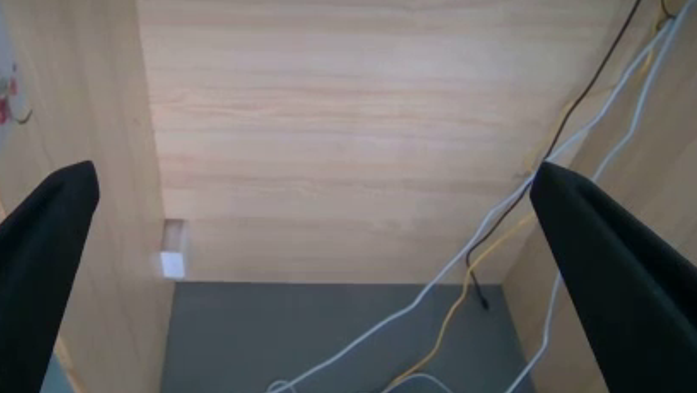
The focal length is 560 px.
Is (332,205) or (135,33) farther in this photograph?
(332,205)

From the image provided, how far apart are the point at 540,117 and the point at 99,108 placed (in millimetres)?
705

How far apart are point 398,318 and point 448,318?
0.106 meters

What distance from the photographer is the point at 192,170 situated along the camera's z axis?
99.4 cm

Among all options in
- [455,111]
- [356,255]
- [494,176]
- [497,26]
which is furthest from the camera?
[356,255]

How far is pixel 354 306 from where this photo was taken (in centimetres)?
124.8

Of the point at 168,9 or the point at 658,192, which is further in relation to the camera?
the point at 658,192

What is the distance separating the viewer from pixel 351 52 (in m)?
0.871

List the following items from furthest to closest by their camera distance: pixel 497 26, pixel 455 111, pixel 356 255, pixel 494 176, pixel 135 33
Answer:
pixel 356 255
pixel 494 176
pixel 455 111
pixel 497 26
pixel 135 33

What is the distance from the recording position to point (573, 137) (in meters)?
1.030

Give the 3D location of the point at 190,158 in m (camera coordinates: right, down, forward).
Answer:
(-0.268, -0.065, 0.977)

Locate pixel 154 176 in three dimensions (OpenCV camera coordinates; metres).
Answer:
(-0.322, -0.032, 0.948)

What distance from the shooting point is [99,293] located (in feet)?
2.009

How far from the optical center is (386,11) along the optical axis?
83.1cm

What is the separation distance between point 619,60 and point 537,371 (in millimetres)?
606

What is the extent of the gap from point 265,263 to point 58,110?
0.780 meters

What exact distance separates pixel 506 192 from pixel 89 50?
80.2cm

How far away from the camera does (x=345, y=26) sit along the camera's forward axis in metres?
0.838

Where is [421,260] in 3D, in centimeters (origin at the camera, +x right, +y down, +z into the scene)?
(14.9, 13.5, 125.6)

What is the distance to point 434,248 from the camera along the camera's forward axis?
1230 mm

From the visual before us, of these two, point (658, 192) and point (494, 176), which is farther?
point (494, 176)

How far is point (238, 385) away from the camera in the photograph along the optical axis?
1100 mm

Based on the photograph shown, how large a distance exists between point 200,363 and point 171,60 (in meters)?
0.592
